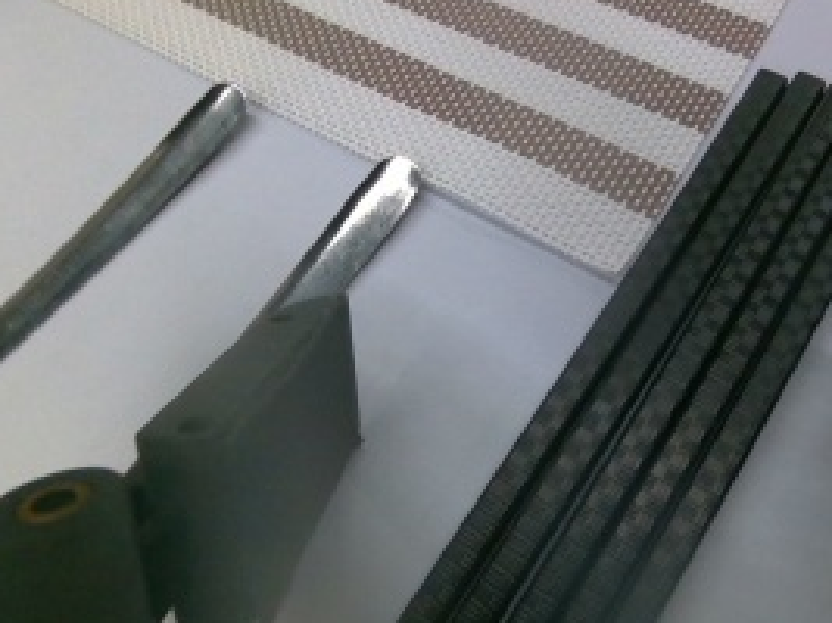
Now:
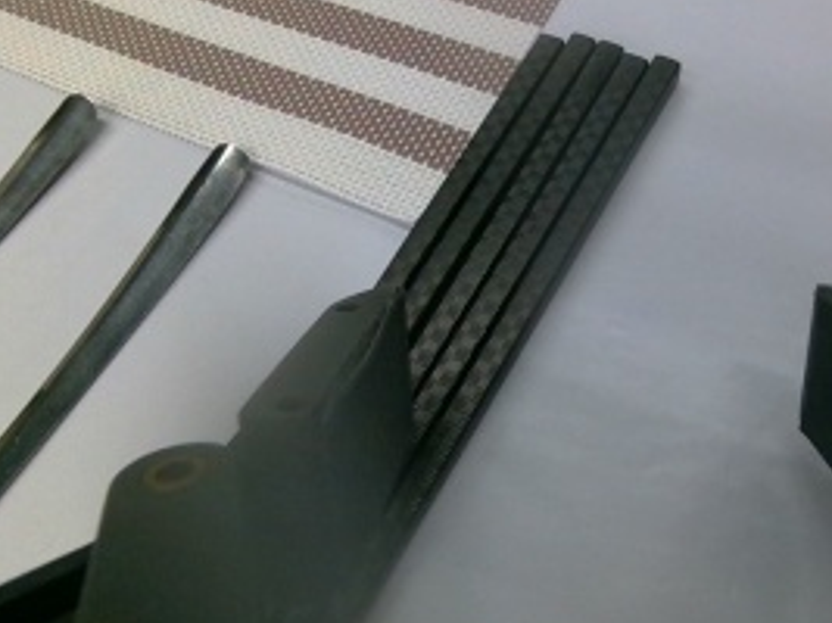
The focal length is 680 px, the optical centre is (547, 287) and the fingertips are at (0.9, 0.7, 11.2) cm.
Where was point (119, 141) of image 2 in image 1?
[269, 141]
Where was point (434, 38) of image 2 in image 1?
[628, 61]
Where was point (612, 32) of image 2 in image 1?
out of view
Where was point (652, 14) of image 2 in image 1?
out of view
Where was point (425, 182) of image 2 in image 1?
[624, 226]
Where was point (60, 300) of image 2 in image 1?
[194, 319]
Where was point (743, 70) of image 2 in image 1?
out of view
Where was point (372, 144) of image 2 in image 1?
[561, 175]
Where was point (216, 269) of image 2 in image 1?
[378, 303]
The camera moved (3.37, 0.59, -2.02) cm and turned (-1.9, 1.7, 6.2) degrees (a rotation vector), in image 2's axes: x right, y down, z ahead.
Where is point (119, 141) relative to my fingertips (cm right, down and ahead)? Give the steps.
Match in image 1: (269, 141)
Lens distortion: small
With the camera's turn undone = (269, 141) rotated by (1.9, -1.7, -6.2) degrees = (227, 148)
Parallax in x = 227 - 119 = 108 px
Pixels from centre = 227 - 547 = -320 px
Depth = (focal length × move right - pixels from centre × move ahead) / parallax = (680 × 3.37 - (-320) × (-2.02)) / 108 = (2291.6 - 646.4) / 108 = 1645.2 / 108 = 15.2 cm
Right of the camera = (x - centre x) × depth / focal length = (119 - 547) × 15.2 / 680 = -9.6 cm
Down from the camera = (y - centre y) × depth / focal length = (141 - 287) × 15.2 / 680 = -3.3 cm
Offset = (right, down, depth) - fingertips = (-9.6, -3.3, 15.2) - (0.9, 0.7, 11.2) = (-10.5, -4.0, 4.0) cm
Is that point where the fingertips would close? no
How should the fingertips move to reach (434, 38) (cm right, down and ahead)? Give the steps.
Match in image 1: (628, 61)
Lens distortion: small
With the camera's turn undone = (628, 61) rotated by (1.9, -1.7, -6.2) degrees = (582, 30)
Parallax in x = 582 - 434 = 148 px
Pixels from centre = 582 - 547 = 35 px
Depth = (focal length × move right - pixels from centre × move ahead) / parallax = (680 × 3.37 - 35 × (-2.02)) / 148 = (2291.6 - (-70.7)) / 148 = 2362.3 / 148 = 16.0 cm
Right of the camera = (x - centre x) × depth / focal length = (434 - 547) × 16.0 / 680 = -2.7 cm
Down from the camera = (y - centre y) × depth / focal length = (38 - 287) × 16.0 / 680 = -5.9 cm
Offset = (right, down, depth) - fingertips = (-2.7, -5.9, 16.0) - (0.9, 0.7, 11.2) = (-3.6, -6.6, 4.8) cm
Is that point where the fingertips would close? no
